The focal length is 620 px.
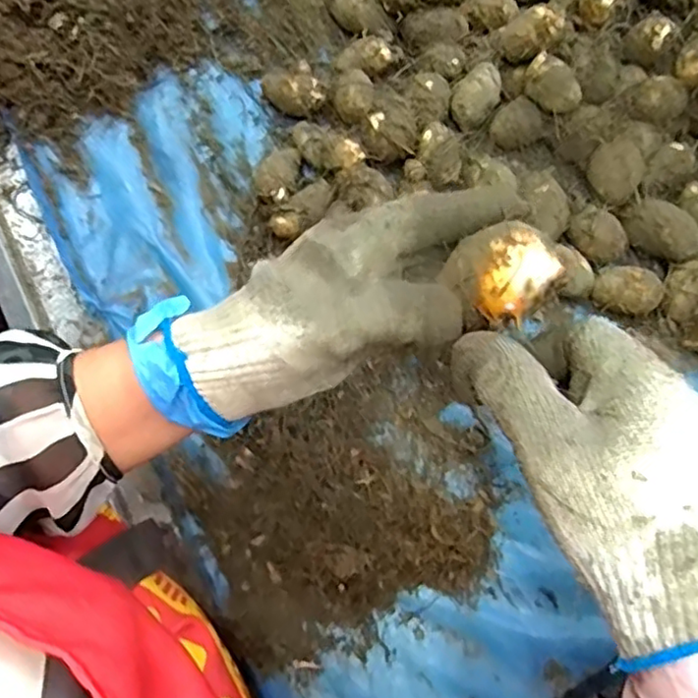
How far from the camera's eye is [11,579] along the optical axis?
0.733 feet

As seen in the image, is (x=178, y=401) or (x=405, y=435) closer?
(x=178, y=401)

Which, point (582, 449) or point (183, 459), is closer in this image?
point (582, 449)

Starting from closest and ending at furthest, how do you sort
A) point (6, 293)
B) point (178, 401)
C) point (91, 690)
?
point (91, 690), point (178, 401), point (6, 293)

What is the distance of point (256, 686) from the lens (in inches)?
17.15

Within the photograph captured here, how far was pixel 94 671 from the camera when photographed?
19.5cm

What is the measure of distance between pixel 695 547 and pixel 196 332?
8.66 inches

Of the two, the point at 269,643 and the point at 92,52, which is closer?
the point at 269,643

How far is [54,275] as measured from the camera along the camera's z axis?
0.504m

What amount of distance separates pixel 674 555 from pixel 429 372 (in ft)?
0.898

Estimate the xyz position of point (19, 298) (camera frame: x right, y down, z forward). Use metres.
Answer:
(-0.261, -0.040, 0.493)

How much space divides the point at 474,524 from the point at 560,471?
224 millimetres

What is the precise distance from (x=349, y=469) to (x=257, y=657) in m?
0.146

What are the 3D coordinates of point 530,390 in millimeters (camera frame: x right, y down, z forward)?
(71, 16, 245)

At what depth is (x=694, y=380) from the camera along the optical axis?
486 millimetres

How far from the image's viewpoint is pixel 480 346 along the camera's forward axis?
0.826 feet

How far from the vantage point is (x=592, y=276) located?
468 millimetres

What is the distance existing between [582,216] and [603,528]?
0.312 m

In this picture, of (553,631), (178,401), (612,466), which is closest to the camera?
(612,466)

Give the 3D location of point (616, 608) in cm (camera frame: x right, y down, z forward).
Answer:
(9.6, 9.2, 22.2)

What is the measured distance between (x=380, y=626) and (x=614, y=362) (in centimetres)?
28.9

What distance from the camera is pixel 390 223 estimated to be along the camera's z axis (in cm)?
29.5

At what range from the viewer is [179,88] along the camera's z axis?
0.535 m
